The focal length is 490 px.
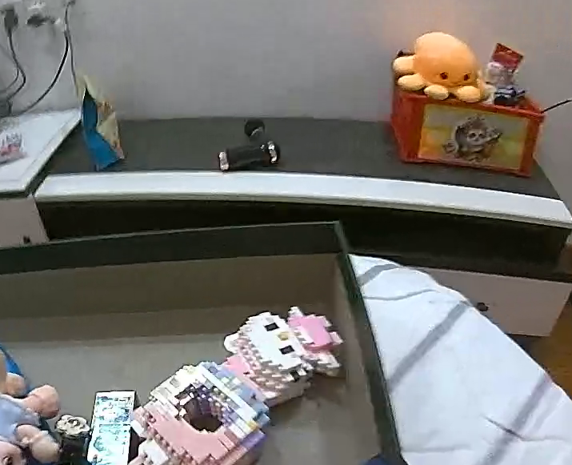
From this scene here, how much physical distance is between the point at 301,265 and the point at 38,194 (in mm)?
887

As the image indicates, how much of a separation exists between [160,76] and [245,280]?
1048 mm

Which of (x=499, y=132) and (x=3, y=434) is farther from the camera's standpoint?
(x=499, y=132)

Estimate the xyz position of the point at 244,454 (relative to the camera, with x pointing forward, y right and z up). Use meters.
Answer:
(0.184, -0.014, -0.088)

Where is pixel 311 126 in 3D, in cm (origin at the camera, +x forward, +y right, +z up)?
(119.6, 7.0, 25.7)

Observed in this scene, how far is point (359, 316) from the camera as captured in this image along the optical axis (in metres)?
0.216

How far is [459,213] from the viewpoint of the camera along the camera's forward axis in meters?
0.946

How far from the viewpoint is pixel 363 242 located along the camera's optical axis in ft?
3.298

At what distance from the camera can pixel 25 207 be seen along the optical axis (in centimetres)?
96.8

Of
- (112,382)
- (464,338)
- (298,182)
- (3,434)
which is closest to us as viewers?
(3,434)

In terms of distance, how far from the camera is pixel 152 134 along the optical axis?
1.162 metres

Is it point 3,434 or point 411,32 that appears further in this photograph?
point 411,32

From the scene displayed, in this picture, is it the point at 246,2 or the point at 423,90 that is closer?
the point at 423,90

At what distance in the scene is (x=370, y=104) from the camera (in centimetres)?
122.2

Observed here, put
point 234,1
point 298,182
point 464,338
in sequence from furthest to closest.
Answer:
point 234,1 > point 298,182 > point 464,338

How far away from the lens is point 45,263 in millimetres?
247

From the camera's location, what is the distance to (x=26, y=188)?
947 mm

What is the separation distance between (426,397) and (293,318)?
8.0 centimetres

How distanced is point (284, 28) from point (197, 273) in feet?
3.259

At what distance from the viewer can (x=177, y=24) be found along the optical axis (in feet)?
3.630

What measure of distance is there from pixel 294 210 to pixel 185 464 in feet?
2.633

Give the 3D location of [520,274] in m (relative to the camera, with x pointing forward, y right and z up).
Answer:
(1.010, 0.528, -0.068)

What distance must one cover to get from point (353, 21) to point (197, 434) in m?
1.105
